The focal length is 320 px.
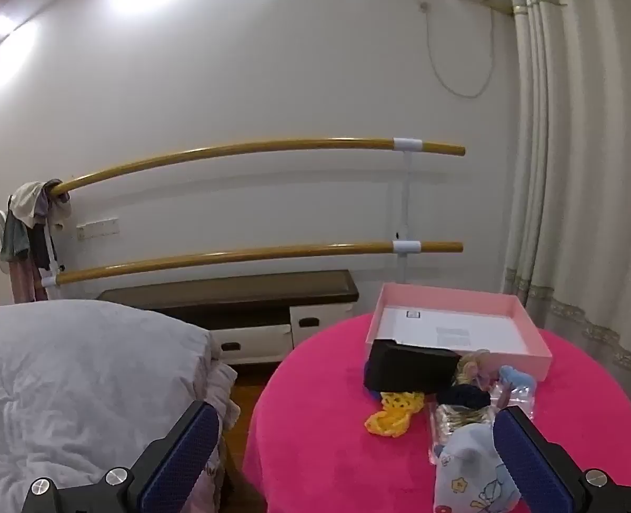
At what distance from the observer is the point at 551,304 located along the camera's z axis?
125.4cm

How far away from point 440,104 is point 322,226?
0.914 metres

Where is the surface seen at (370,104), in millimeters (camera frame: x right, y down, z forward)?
(251, -769, 1517)

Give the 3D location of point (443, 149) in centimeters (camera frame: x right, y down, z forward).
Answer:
(55.2, -49.6, 135.3)

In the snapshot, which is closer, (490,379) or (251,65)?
(490,379)

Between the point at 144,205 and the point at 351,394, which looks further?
the point at 144,205

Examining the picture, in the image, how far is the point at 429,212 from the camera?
172.7 cm

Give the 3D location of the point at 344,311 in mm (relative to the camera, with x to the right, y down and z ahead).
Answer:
(132, 251, 1499)

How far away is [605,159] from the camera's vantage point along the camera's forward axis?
0.907m

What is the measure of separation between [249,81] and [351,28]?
0.566 metres

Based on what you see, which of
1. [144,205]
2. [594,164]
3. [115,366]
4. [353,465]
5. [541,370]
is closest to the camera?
[353,465]

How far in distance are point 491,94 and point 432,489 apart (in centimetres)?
190.0

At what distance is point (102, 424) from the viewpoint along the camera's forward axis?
42.3 centimetres

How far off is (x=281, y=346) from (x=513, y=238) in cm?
135.4

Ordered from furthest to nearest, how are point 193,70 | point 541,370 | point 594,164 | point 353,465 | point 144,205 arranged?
point 144,205, point 193,70, point 594,164, point 541,370, point 353,465

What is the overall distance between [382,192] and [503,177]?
29.37 inches

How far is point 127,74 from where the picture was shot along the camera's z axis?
1.342m

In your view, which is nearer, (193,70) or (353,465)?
(353,465)

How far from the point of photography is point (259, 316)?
4.914 ft

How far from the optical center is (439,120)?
1.558 m

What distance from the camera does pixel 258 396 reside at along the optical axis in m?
1.455

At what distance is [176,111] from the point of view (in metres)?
1.445

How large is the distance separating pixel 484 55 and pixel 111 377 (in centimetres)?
209.4
